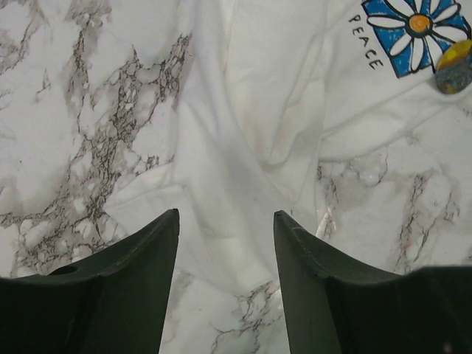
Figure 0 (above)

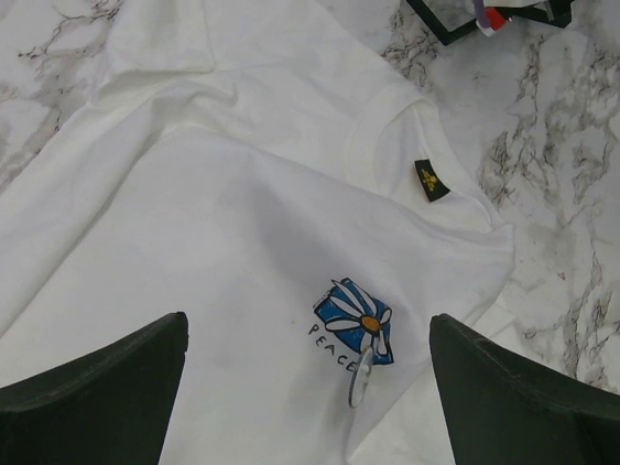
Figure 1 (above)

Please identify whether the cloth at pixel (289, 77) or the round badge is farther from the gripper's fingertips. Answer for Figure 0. the round badge
